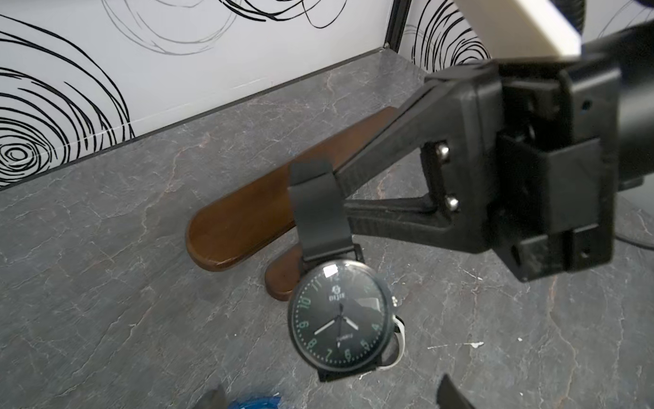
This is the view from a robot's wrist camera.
**Need to know the nearer one: point <303, 395> or point <203, 35>.**
point <303, 395>

**Looking at this photo, what's the depth of the dark brown wooden T-shaped stand located at <242, 226>?**
about 23.7 cm

**closer one? point <279, 371> / the black round-dialled wristwatch located at <339, 320>**
the black round-dialled wristwatch located at <339, 320>

**Camera distance of point <420, 388>?**
about 31.8 cm

**Point <51, 98> closer than 30 cm to the lens?**
no

**Which is nearest the camera out of point <391, 145> and point <163, 142>?**
point <391, 145>

